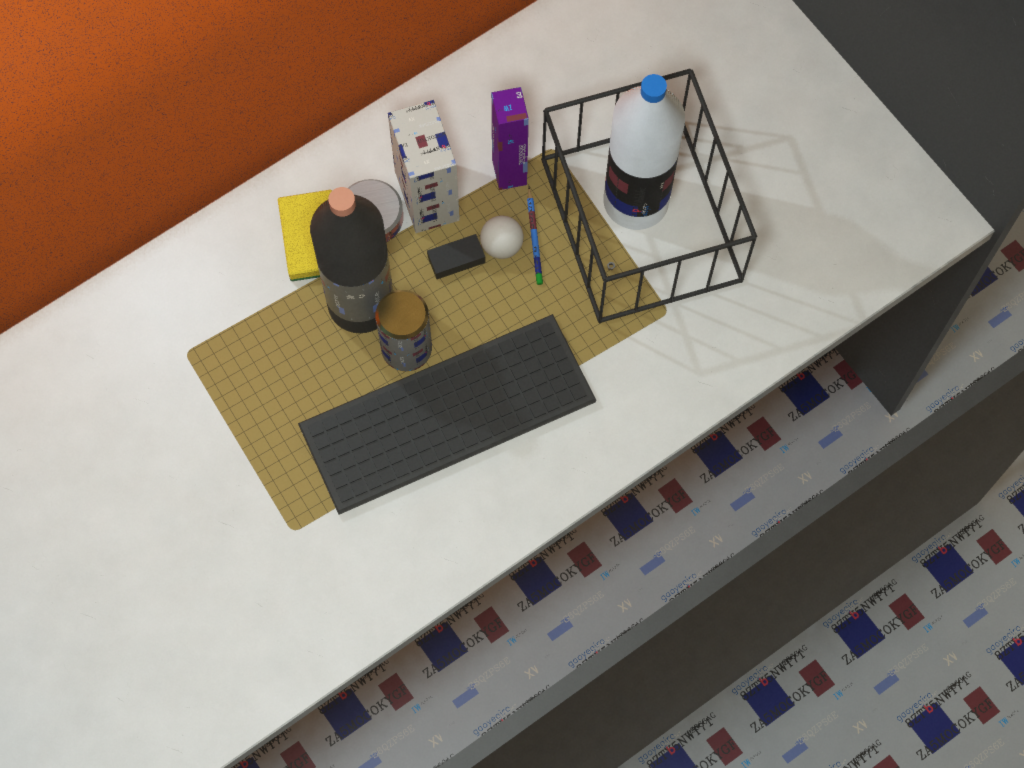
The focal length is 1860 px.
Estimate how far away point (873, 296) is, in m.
2.44
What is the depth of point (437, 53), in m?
2.96
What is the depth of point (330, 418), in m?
2.36
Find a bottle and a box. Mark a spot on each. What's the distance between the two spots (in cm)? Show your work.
Bottle: pixel (643, 154), depth ≈ 226.1 cm
Box: pixel (424, 166), depth ≈ 231.3 cm
Difference across the image ≈ 26.9 cm
Depth difference = 231.3 - 226.1 = 5.2 cm
Total distance = sqrt(difference across the image^2 + depth difference^2) = sqrt(26.9^2 + 5.2^2) = 27.4 cm
